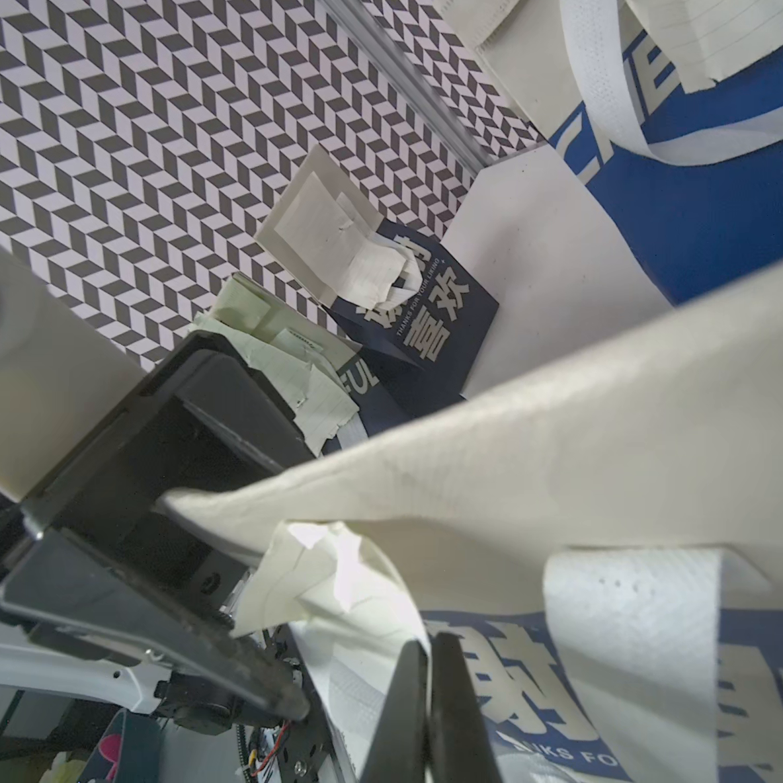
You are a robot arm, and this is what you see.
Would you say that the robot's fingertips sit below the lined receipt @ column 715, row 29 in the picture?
yes
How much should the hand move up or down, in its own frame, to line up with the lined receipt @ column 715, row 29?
up 138 millimeters
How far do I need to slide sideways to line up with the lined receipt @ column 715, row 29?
right 135 millimeters
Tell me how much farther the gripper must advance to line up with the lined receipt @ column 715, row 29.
184 millimeters
